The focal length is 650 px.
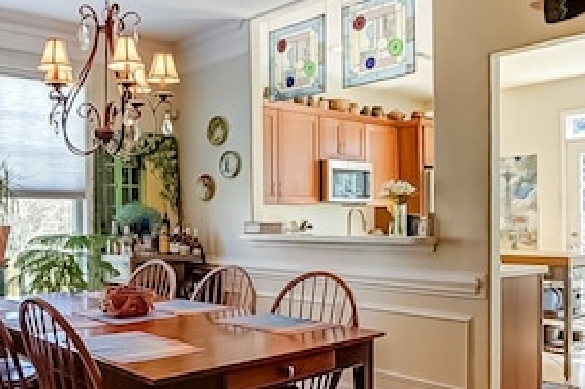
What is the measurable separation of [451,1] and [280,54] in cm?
142

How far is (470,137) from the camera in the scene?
3.83 meters

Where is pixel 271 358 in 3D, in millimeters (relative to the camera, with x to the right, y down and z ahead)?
(-80, 566, 2220)

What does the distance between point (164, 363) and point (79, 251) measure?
2897mm

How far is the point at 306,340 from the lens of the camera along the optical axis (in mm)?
2494

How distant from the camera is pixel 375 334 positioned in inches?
103

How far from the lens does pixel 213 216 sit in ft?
17.3

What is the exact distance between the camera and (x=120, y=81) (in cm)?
270

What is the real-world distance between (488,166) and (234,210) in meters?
2.06

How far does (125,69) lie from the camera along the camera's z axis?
2658 millimetres

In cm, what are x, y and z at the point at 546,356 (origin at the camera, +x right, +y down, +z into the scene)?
(217, 143, 597)

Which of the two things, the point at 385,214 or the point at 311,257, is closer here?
the point at 311,257

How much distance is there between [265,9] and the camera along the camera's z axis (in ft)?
15.7

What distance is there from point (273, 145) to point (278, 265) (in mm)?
1135

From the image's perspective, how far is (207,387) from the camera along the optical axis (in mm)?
2060

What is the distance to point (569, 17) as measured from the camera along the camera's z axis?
3.46m

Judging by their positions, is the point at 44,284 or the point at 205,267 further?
the point at 205,267

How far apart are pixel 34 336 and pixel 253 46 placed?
11.1 feet

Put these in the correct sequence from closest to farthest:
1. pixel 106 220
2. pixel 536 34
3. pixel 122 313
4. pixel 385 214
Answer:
pixel 122 313, pixel 536 34, pixel 106 220, pixel 385 214

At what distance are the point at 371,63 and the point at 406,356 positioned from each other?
185cm

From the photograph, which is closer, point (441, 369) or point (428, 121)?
point (441, 369)

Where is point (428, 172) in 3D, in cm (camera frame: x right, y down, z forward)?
(147, -23, 755)

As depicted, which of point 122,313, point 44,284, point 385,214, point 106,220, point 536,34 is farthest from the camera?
point 385,214
